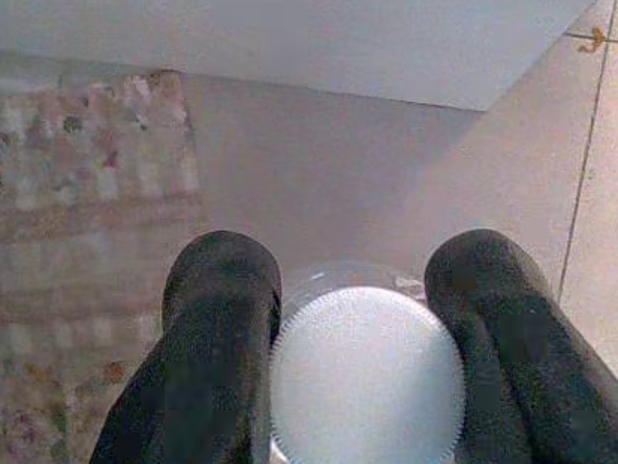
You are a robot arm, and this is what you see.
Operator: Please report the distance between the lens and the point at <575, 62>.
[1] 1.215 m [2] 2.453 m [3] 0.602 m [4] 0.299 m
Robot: [3]
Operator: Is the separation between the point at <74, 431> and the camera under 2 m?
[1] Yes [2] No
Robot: [1]
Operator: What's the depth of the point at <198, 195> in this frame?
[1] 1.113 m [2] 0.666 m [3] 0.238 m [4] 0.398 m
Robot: [2]
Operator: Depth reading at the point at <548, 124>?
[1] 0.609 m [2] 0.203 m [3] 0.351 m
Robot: [1]
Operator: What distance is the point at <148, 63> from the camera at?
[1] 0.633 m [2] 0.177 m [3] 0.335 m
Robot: [1]
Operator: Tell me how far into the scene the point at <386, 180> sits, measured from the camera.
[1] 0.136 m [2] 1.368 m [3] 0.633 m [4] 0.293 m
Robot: [3]
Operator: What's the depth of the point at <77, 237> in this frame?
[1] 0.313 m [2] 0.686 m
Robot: [2]
